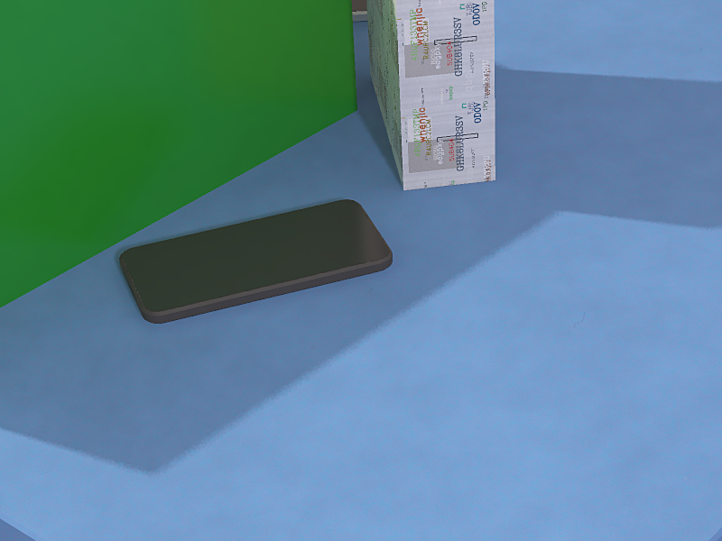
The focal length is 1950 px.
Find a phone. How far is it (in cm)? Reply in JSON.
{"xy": [254, 261], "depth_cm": 110.8}
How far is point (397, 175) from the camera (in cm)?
119.1
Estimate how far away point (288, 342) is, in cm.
105.7
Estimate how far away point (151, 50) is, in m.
1.105
